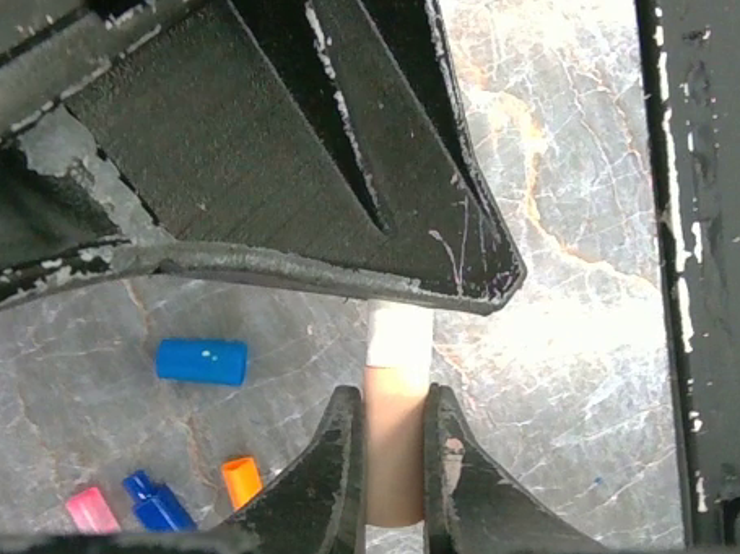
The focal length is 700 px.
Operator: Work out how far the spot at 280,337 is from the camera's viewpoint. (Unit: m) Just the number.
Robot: 0.270
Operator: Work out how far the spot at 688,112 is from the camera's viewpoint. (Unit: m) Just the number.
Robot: 0.265
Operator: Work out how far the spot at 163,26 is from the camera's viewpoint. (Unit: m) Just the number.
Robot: 0.078
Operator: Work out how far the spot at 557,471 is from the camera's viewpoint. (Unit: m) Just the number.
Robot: 0.278
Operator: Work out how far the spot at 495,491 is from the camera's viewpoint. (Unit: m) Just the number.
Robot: 0.088
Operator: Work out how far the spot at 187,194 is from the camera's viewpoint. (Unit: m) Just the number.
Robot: 0.094
